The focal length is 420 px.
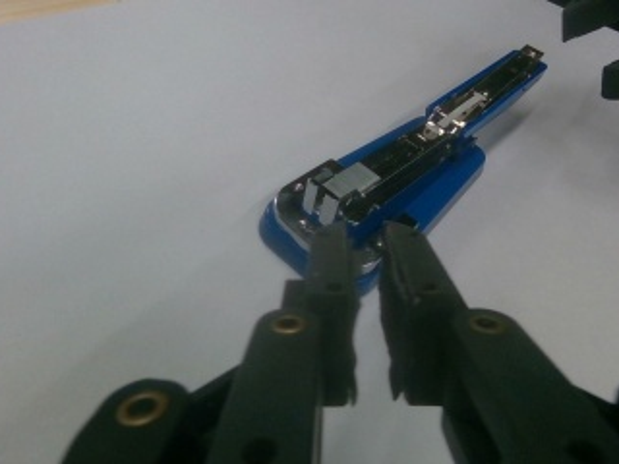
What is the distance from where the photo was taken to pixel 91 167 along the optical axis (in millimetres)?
197

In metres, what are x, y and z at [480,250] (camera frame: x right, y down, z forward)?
(0.083, 0.009, 0.201)

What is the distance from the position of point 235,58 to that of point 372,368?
8.50 inches

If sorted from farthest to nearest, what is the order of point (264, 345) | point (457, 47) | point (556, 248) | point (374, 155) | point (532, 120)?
point (457, 47) > point (532, 120) > point (556, 248) > point (374, 155) > point (264, 345)

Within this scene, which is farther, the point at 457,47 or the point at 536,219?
the point at 457,47

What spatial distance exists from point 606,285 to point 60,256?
245 millimetres

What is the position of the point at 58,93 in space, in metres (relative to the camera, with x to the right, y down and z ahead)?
(-0.133, -0.074, 0.226)

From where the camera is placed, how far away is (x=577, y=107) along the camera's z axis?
309 millimetres

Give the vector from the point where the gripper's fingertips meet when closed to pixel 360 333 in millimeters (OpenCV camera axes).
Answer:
(7, 32, 51)

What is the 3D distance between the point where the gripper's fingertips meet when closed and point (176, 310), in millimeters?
80

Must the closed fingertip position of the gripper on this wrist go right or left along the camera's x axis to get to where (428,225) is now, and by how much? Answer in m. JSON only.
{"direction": "right", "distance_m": 0.043}

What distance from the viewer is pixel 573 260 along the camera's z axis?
0.207 meters

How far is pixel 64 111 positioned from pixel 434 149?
0.616ft

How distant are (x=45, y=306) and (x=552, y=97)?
34.9 cm

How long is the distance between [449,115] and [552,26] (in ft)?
0.980

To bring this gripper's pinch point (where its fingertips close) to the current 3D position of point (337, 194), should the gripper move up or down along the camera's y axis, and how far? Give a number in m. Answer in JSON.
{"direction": "up", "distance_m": 0.022}

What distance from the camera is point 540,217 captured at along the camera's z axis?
0.224m

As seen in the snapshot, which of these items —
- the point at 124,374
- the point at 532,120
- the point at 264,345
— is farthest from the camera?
the point at 532,120

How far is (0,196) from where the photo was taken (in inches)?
7.03

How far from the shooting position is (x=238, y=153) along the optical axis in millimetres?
219

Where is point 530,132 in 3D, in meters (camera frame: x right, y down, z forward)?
(0.150, -0.067, 0.277)

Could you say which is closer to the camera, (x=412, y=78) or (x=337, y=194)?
(x=337, y=194)

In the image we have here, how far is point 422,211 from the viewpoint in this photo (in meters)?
0.198

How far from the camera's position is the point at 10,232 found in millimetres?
168

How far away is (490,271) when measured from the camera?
19.4cm

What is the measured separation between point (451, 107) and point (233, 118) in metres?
0.119

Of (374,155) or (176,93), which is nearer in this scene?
(374,155)
